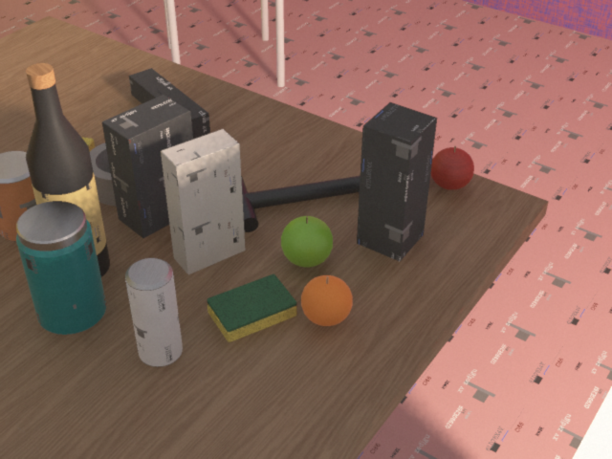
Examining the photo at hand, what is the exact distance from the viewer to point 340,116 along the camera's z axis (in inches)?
120.91

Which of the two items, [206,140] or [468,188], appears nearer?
[206,140]

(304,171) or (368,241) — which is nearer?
(368,241)

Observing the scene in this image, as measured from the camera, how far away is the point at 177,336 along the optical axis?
101.9 cm

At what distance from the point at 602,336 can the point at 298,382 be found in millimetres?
1458

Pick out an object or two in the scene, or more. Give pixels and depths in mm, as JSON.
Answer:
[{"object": "box", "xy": [395, 179], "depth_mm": 1105}, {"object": "bottle", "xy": [61, 158], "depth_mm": 1024}]

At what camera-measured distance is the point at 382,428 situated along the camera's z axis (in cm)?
201.0

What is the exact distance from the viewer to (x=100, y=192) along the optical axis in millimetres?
1269

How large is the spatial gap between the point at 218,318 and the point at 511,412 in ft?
3.915

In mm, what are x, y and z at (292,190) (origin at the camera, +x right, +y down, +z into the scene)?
(-20, -57, 1267)

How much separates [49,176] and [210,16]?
9.151 feet

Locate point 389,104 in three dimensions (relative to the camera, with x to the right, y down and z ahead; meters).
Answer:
(0.109, -0.163, 1.126)

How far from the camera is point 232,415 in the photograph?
97.8cm

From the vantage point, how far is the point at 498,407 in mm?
2059

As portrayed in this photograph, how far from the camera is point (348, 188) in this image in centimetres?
128.4

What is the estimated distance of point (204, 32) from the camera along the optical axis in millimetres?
3568

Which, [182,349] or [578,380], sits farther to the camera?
[578,380]

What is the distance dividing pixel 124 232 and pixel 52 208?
0.695ft
